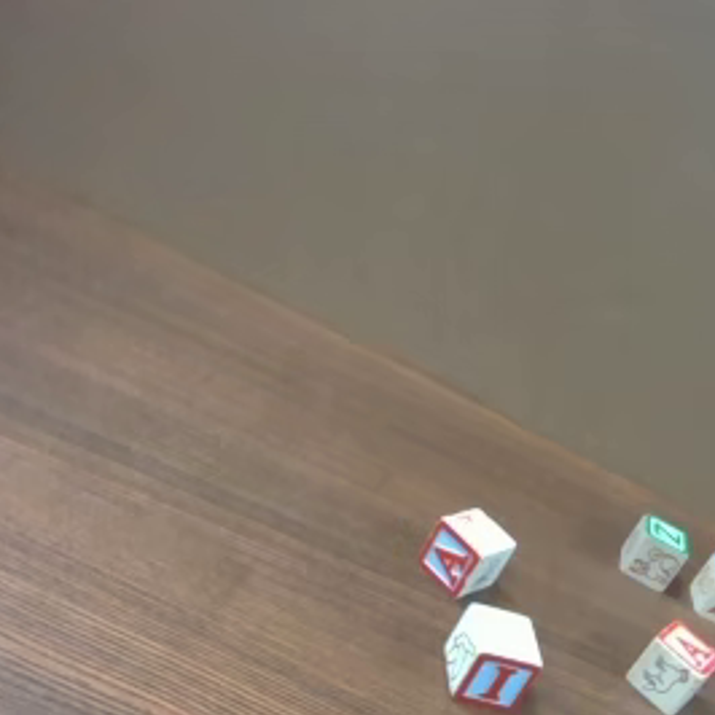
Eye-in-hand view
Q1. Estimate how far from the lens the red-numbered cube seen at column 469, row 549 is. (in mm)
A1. 413 mm

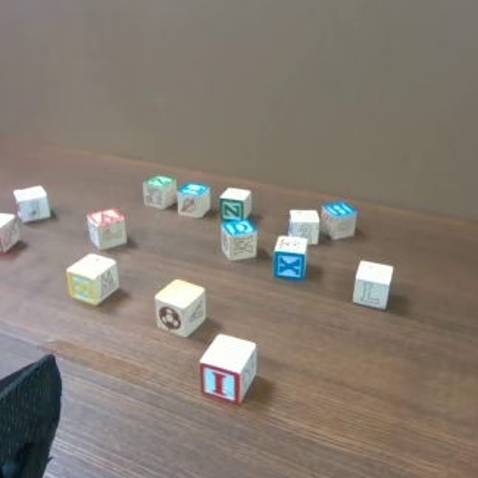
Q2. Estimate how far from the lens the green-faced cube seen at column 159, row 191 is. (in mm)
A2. 588 mm

